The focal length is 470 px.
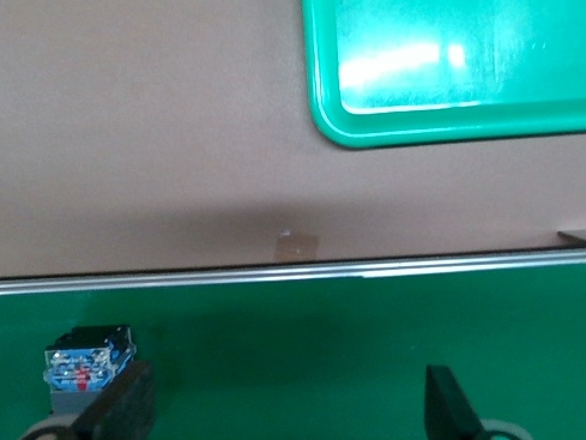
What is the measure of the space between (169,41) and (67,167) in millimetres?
113

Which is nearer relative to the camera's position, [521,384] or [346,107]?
[521,384]

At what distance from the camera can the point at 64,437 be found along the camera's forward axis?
0.113m

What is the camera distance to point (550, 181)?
0.313m

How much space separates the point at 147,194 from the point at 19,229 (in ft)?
0.315

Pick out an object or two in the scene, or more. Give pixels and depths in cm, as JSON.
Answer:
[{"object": "green tray", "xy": [477, 50], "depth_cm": 30.1}]

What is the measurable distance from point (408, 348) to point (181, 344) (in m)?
0.130

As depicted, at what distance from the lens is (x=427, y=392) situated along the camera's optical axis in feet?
0.462

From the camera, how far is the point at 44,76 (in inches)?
12.66

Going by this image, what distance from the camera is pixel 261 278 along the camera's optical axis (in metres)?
0.264

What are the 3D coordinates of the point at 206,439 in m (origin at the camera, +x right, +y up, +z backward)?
(-0.051, -0.129, -0.280)

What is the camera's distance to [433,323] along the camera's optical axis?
0.857 feet

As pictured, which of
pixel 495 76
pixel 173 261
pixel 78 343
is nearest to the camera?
pixel 78 343

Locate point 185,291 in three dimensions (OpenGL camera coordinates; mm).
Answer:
(-60, -40, -266)

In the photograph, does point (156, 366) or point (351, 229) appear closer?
point (156, 366)

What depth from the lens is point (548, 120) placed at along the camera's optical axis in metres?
0.283

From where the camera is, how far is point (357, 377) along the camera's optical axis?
0.269m

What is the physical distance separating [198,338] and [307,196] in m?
0.119
